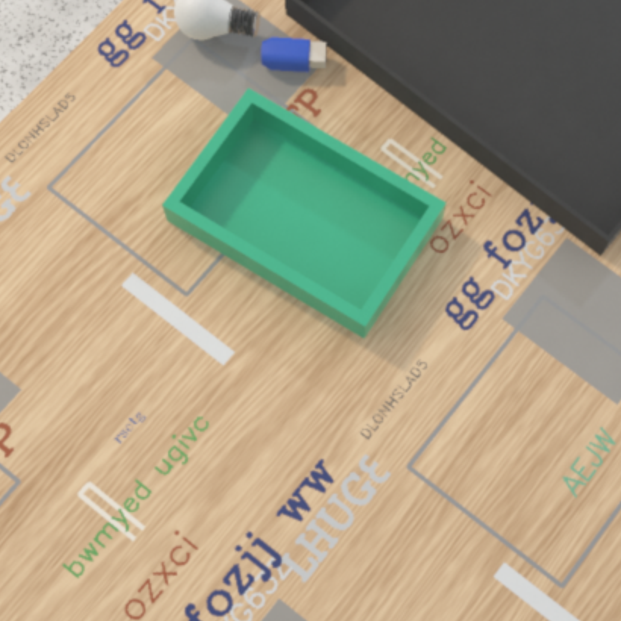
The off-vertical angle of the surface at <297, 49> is 90 degrees.
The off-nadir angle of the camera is 19 degrees.
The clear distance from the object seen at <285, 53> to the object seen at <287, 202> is 0.027 meters.
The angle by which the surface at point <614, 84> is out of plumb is 90 degrees.
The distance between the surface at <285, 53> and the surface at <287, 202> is 0.096 meters.
